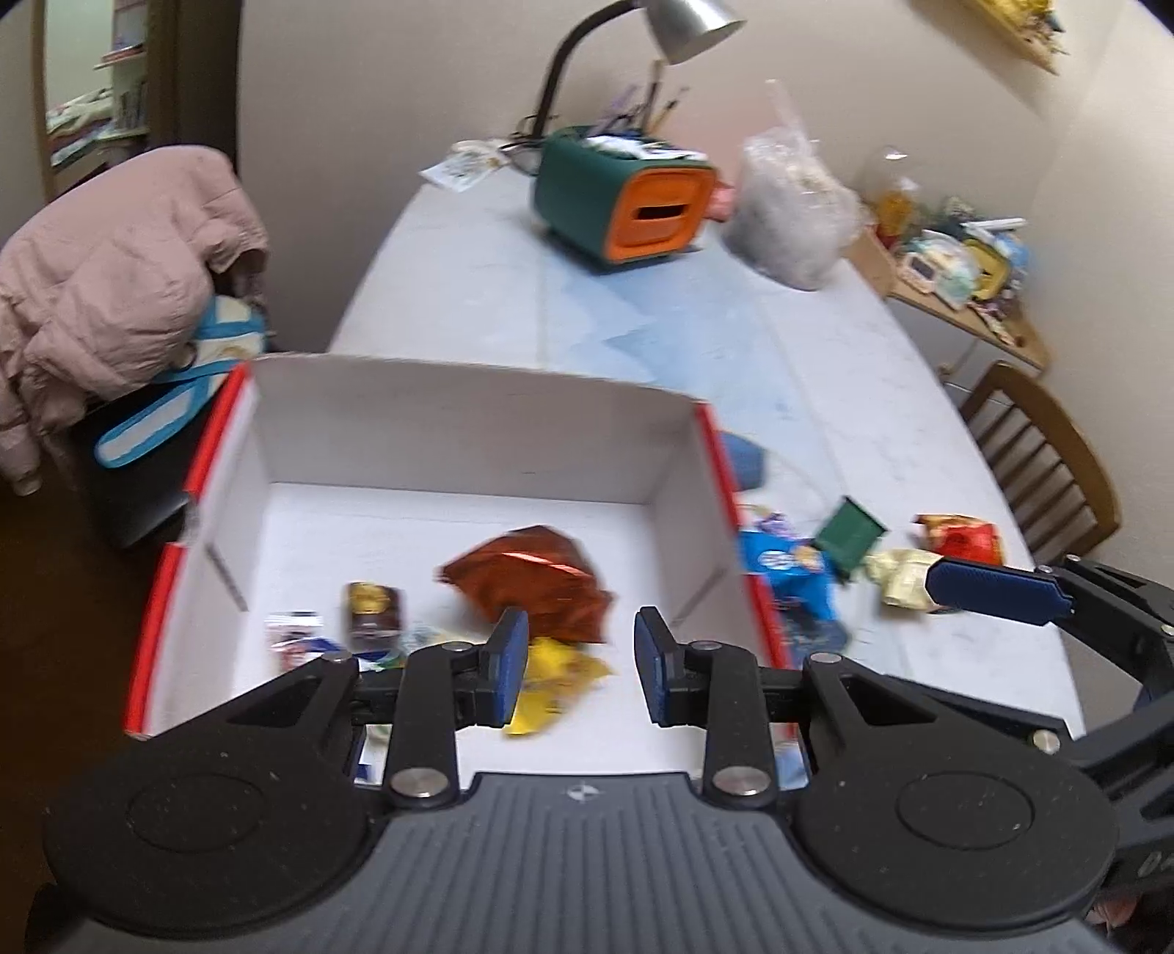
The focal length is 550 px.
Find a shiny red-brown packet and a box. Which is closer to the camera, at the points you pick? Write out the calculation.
Shiny red-brown packet: at (536, 571), depth: about 28.0 cm
Box: at (332, 472), depth: about 33.6 cm
Depths: 28.0 < 33.6
Closer to the camera: shiny red-brown packet
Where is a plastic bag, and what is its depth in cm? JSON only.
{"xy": [792, 223], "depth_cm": 66.7}
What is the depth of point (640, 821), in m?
0.05
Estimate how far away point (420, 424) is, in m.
0.32
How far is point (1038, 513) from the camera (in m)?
0.87
